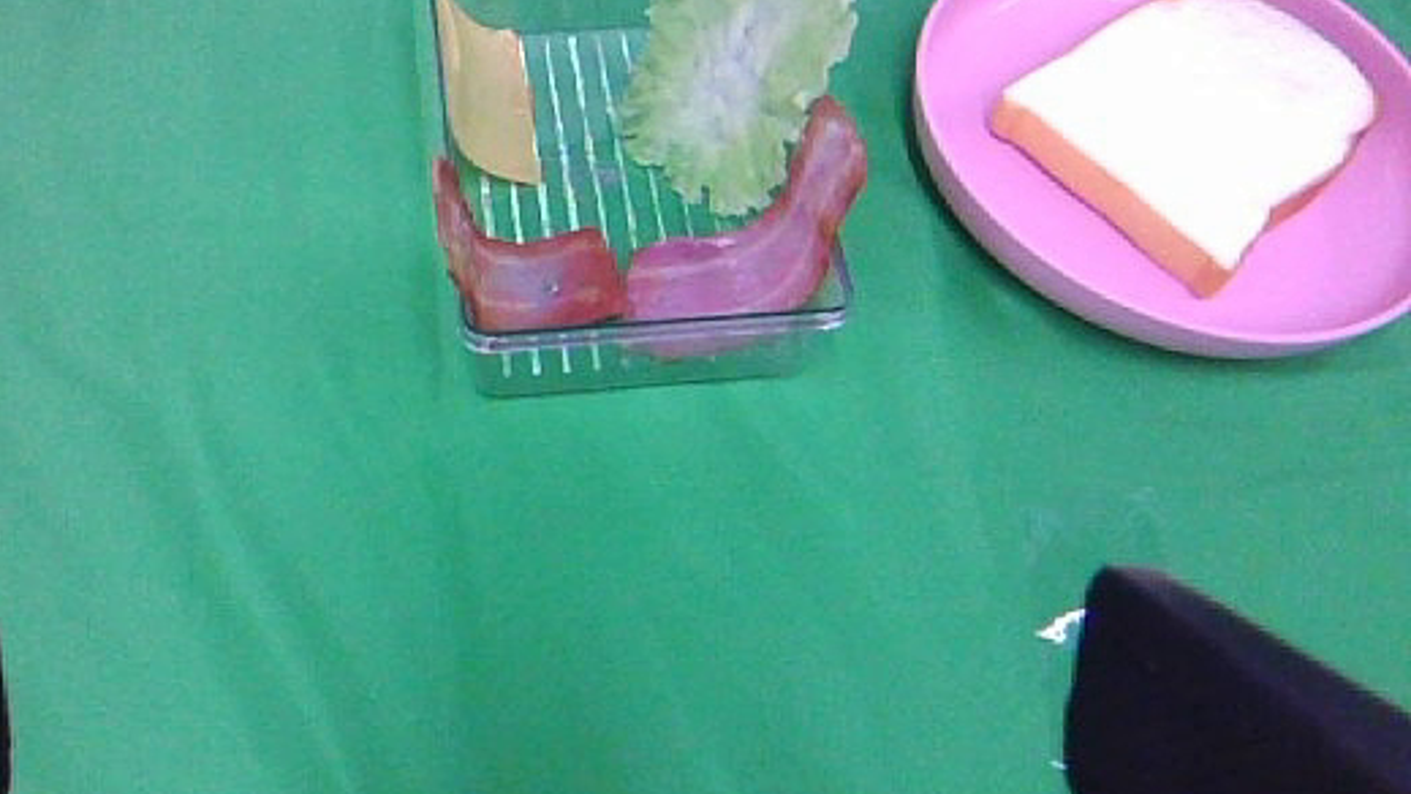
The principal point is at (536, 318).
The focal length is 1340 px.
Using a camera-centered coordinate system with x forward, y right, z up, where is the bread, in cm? (52.7, 26.0, 7.7)
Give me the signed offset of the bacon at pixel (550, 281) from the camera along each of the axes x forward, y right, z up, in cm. (49.9, 0.5, 1.3)
